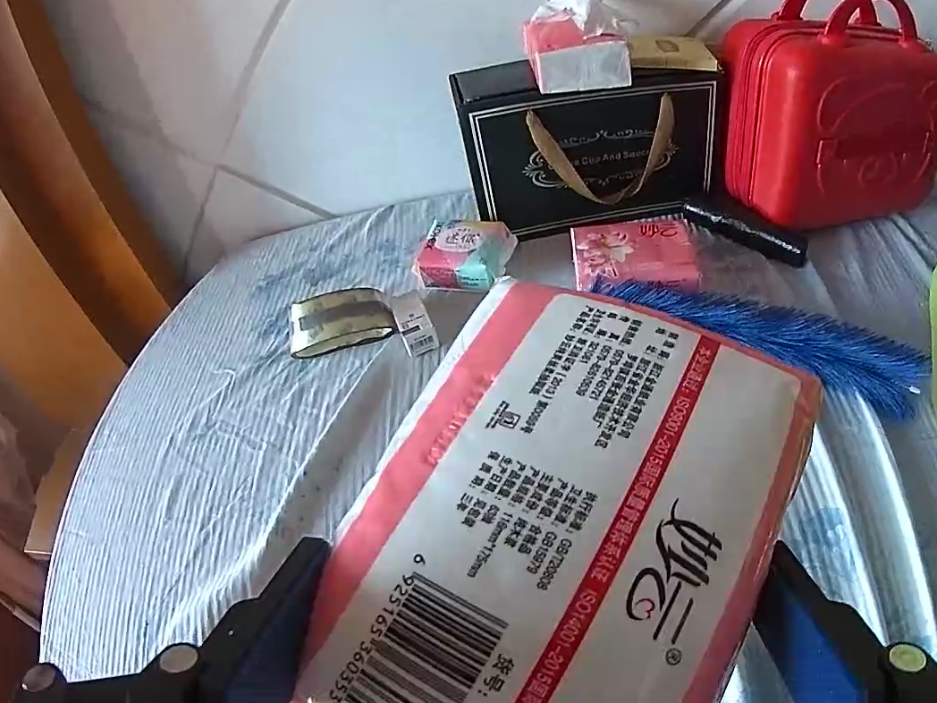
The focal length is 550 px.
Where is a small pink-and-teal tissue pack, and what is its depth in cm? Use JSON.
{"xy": [465, 254], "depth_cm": 53.9}
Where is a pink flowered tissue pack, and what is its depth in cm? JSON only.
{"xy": [633, 249], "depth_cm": 50.3}
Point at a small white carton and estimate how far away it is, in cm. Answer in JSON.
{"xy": [416, 323], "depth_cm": 50.9}
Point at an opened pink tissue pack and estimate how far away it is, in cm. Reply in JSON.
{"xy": [575, 53], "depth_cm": 42.1}
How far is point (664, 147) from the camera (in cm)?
53.6
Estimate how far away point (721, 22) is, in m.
0.536
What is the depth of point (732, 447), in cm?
10.5
